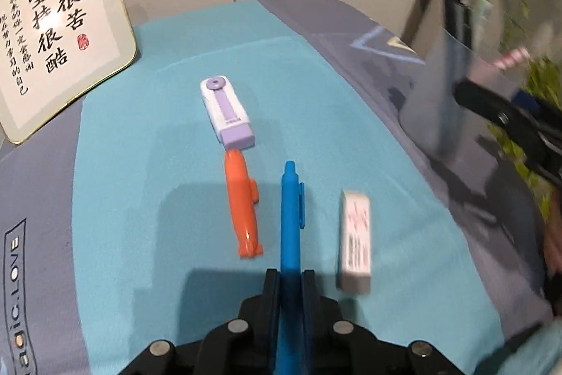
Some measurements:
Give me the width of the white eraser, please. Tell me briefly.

I'd estimate 18 mm.

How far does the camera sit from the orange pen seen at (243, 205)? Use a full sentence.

The camera is 136 mm from the orange pen seen at (243, 205).

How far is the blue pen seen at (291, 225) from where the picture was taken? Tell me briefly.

Close to 135 mm.

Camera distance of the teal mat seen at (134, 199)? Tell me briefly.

Looks like 142 mm.

